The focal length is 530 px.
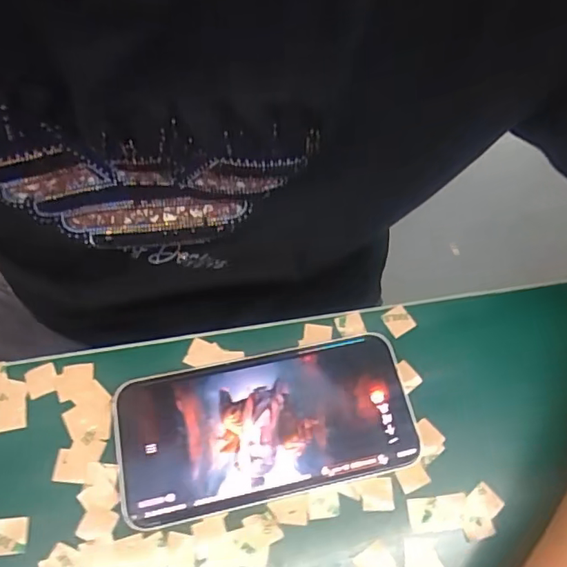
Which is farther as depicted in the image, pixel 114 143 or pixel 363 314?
pixel 363 314

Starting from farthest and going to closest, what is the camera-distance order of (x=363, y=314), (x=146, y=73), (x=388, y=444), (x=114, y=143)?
(x=363, y=314) > (x=388, y=444) > (x=114, y=143) > (x=146, y=73)

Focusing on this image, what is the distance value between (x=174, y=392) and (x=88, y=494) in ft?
0.197

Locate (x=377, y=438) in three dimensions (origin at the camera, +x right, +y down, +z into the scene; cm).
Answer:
(4.7, 7.7, 26.3)

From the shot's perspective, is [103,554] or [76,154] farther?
[76,154]

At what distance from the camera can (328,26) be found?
7.46 inches

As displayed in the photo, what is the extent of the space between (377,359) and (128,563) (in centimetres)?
15.3

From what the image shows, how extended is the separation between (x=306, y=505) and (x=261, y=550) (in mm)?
29

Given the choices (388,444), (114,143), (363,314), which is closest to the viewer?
(114,143)

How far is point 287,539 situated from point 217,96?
20.0 cm

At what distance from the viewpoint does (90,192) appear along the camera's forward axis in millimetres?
279

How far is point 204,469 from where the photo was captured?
252 millimetres

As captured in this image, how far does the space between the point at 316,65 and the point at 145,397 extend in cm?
17.4

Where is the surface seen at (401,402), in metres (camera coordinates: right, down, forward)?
(0.060, 0.060, 0.270)

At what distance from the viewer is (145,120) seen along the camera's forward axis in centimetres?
22.5

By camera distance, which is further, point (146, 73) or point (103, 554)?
point (103, 554)

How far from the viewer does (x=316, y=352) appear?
0.281 m

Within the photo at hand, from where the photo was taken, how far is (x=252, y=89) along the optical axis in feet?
0.683

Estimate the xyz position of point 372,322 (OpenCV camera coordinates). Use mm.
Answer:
(50, 22, 302)

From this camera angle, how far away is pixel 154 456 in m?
0.254

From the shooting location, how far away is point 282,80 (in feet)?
0.674

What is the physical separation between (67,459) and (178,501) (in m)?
0.059

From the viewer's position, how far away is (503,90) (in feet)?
0.656
